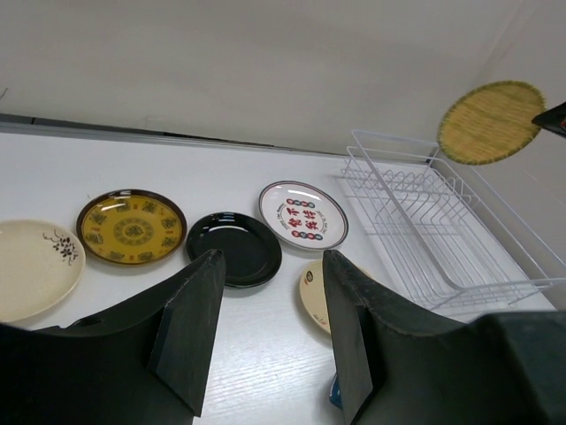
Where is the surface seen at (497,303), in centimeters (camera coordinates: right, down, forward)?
(41.7, 16.8, 67.5)

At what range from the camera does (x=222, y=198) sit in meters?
0.628

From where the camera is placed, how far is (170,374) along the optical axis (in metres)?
0.082

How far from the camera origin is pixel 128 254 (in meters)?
0.479

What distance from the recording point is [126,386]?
0.204 ft

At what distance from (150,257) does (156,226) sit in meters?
0.061

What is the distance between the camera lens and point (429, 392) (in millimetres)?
50

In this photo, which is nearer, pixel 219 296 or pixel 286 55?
pixel 219 296

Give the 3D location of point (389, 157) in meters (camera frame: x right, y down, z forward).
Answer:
(0.295, -0.172, 0.984)

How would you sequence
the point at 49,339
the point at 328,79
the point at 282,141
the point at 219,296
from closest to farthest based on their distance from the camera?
the point at 49,339 → the point at 219,296 → the point at 328,79 → the point at 282,141

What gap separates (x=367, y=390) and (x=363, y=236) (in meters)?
0.624

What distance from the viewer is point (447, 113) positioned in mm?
670

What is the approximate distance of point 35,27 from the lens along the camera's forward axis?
1.720 feet

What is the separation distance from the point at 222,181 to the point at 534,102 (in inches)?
21.79

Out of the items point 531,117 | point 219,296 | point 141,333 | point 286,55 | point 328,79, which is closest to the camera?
point 141,333

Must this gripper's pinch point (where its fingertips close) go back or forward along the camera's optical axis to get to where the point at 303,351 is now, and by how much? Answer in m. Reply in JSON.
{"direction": "forward", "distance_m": 0.317}

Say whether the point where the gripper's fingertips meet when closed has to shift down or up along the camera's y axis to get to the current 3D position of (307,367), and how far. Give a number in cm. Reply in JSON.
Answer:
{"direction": "down", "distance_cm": 18.0}

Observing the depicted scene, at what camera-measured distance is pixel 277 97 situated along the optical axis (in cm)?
74.8

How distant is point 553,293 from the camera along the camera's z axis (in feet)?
2.468

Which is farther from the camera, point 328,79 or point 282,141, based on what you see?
point 282,141

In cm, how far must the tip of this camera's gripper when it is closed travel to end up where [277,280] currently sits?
39.7

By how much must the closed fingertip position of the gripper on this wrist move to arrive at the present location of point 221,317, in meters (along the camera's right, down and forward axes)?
(-0.080, 0.117, 0.314)

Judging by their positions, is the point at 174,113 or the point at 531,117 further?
the point at 174,113

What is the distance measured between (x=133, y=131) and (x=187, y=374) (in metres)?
0.699

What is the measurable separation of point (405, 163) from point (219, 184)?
0.574 m

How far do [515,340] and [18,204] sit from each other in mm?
601

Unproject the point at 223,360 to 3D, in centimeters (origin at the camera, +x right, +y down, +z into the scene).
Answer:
(-7.7, 17.5, 42.3)
